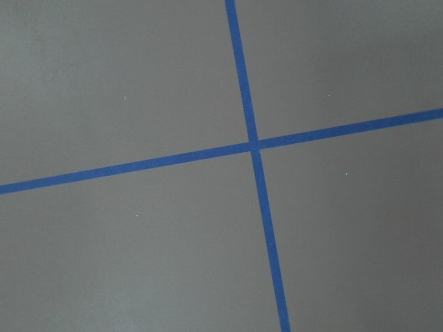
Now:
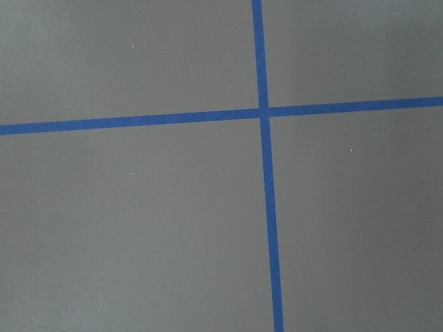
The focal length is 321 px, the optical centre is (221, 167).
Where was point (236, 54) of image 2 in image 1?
[221, 92]
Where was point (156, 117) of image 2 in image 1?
[152, 160]
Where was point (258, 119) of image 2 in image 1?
[249, 152]
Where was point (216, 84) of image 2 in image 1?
[205, 123]
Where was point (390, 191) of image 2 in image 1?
[392, 211]
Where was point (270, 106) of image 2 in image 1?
[259, 138]
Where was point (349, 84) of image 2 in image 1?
[337, 107]
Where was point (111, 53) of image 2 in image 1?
[106, 106]
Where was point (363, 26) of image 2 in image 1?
[347, 48]
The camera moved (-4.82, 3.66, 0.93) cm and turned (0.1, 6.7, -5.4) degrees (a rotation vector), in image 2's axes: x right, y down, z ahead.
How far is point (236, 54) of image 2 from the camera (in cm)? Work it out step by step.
Match in image 1: (221, 92)
Lens distortion: small
Without the rotation = (221, 92) rotated by (-0.1, -6.7, 5.4) degrees = (190, 91)
Shift in x = 190 − 236 = -46 px
Pixels from centre = 190 − 221 = -31 px
Depth = (focal length × move right − pixels from centre × move ahead) ÷ shift = (321 × (-4.82) − (-31) × 0.93) ÷ (-46) = (-1547.22 − (-28.83)) ÷ (-46) = -1518.39 ÷ (-46) = 33.0 cm
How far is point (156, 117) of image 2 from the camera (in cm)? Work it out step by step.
Match in image 1: (152, 160)
Lens distortion: small
Without the rotation = (152, 160) rotated by (-0.1, -6.7, 5.4) degrees = (113, 152)
Shift in x = 113 − 156 = -43 px
Pixels from centre = 113 − 221 = -108 px
Depth = (focal length × move right − pixels from centre × move ahead) ÷ shift = (321 × (-4.82) − (-108) × 0.93) ÷ (-43) = (-1547.22 − (-100.44)) ÷ (-43) = -1446.78 ÷ (-43) = 33.6 cm
